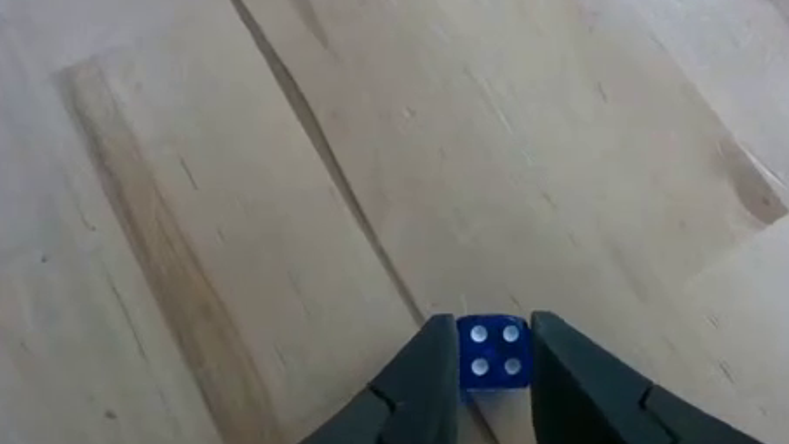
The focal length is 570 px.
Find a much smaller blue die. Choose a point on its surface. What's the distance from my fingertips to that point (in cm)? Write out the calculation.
Where the fingertips would meet: at (504, 346), depth ≈ 10.9 cm
Much smaller blue die: at (492, 349), depth ≈ 10.8 cm
Ahead = object depth - fingertip depth = 10.8 - 10.9 = -0.1 cm
Right of the fingertips ≈ -0.2 cm
Down from the fingertips ≈ 0.0 cm
Distance = √(ahead² + right² + down²) = √((-0.1)² + (-0.2)² + 0.0²) = 0.2 cm
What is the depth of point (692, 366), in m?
0.119
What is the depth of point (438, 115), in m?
0.131
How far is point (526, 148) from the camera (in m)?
0.130
